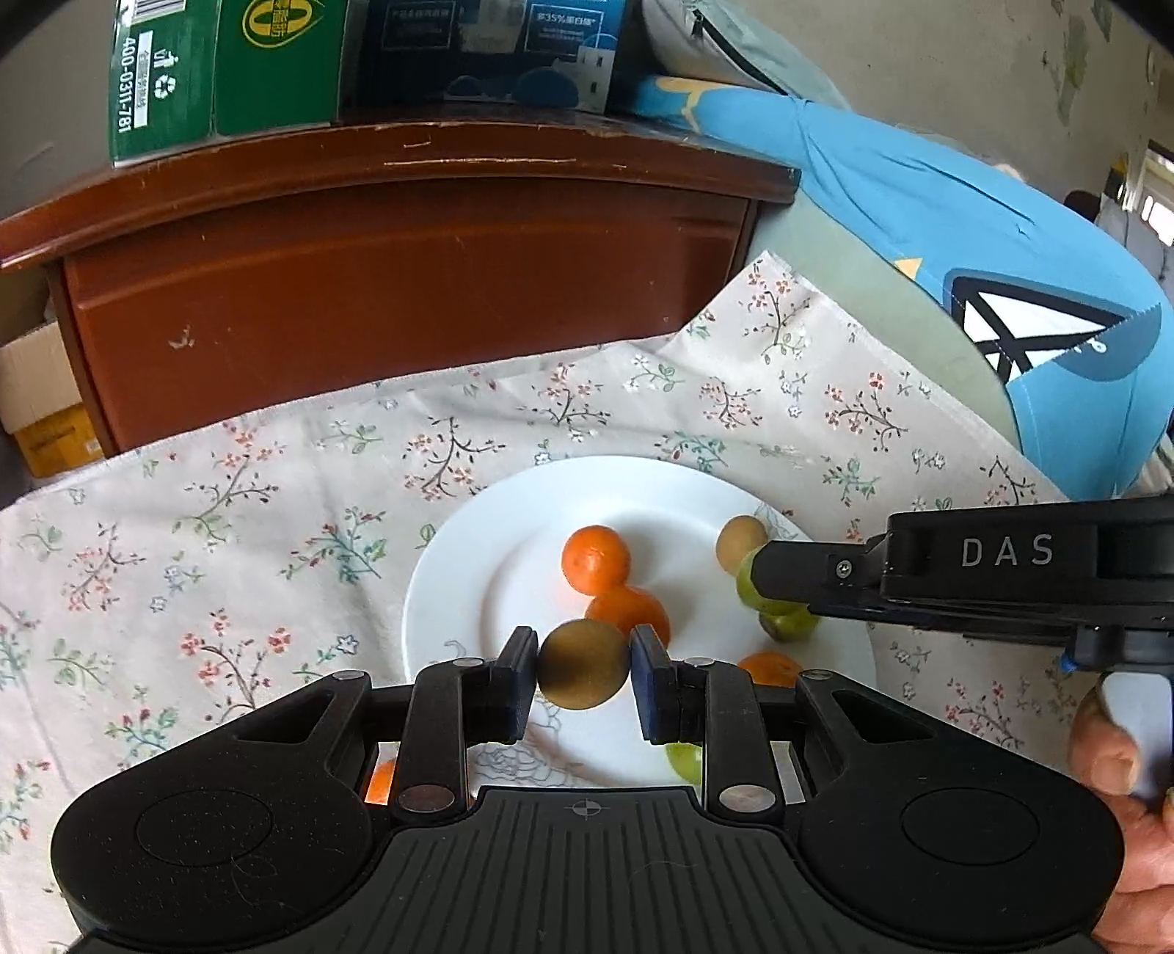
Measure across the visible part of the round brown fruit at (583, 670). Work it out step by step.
Physical size ≈ 2.5 cm
Endpoints: (583, 619), (583, 709)
Size in pixels = 709 - 619 = 90 px
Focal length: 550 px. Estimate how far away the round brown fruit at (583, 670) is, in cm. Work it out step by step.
Distance = focal length · physical size / size in pixels = 550 · 2.5 / 90 = 15.3 cm
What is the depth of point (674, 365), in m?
0.385
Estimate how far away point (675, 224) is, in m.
0.334
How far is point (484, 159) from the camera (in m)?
0.230
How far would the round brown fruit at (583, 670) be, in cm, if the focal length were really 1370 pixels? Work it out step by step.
Distance = focal length · physical size / size in pixels = 1370 · 2.5 / 90 = 38.1 cm
